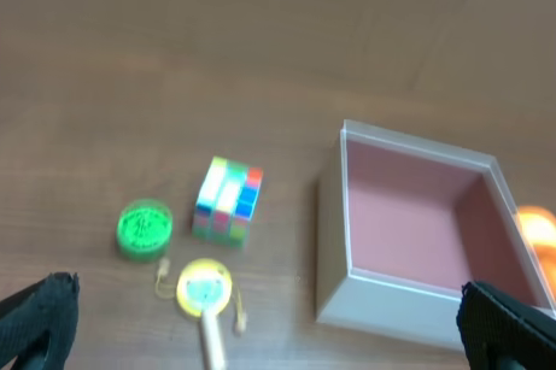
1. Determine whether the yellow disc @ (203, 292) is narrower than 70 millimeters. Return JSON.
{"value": true}
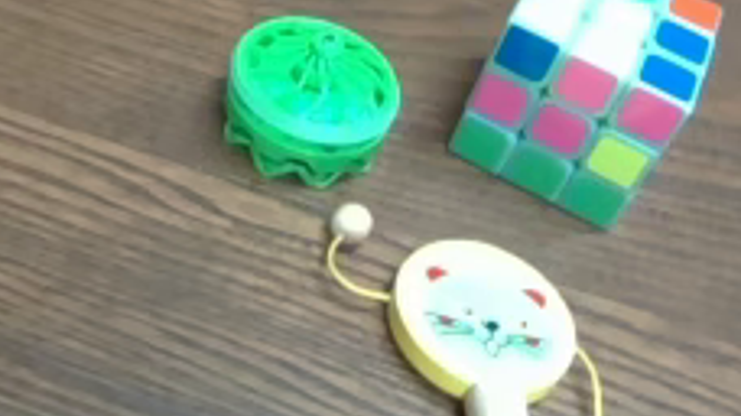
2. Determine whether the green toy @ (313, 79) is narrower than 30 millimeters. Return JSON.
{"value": false}
